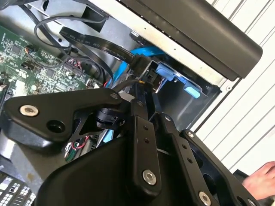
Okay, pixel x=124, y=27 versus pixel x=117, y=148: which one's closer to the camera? Pixel x=117, y=148
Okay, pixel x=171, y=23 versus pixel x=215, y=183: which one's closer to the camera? Pixel x=215, y=183
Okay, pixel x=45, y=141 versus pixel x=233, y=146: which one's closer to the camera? Pixel x=45, y=141
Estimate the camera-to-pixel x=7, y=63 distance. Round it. 11 inches
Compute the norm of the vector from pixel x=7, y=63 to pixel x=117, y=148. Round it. 12 inches
